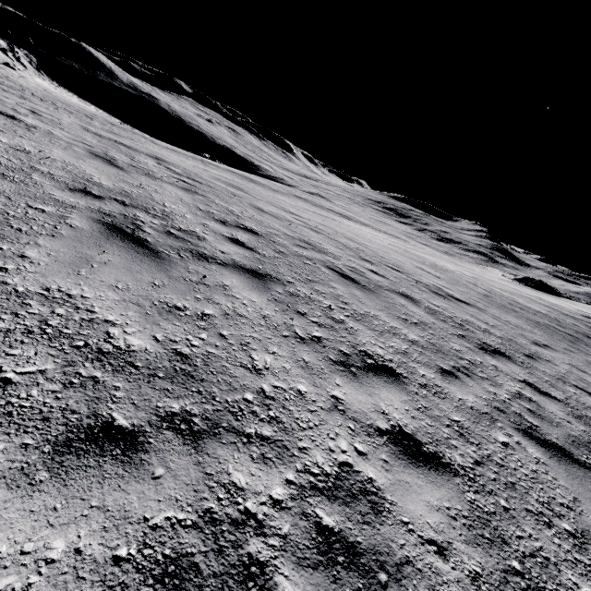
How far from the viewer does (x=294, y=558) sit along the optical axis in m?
1.48

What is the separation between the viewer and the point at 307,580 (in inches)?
56.2

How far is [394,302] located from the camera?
20.3 ft

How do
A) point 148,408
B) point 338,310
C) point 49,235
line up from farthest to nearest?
point 338,310 > point 49,235 > point 148,408

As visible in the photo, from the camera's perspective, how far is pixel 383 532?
1.80 metres

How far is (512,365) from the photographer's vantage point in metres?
5.75

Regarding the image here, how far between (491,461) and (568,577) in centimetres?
87

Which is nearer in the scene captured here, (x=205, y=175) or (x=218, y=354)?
(x=218, y=354)

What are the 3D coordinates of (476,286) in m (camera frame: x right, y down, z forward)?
(9.19, -0.44, 14.97)

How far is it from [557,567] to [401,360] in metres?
2.16

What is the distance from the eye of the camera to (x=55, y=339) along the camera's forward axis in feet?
6.59

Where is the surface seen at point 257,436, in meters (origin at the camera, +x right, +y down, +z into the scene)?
(-0.26, 0.96, 2.01)

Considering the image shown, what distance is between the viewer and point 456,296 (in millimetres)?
9719

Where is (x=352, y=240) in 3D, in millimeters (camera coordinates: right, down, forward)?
(2221, -2148, 11555)

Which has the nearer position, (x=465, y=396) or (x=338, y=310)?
(x=465, y=396)

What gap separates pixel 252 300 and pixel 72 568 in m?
2.74

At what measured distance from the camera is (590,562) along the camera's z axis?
88.7 inches

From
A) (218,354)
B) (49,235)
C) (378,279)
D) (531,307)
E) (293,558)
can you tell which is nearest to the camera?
(293,558)

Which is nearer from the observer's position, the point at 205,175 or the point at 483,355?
the point at 483,355

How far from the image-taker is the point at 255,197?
463 inches

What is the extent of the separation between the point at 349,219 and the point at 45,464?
53606mm

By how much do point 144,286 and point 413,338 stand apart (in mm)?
3980

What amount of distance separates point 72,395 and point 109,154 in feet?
24.7
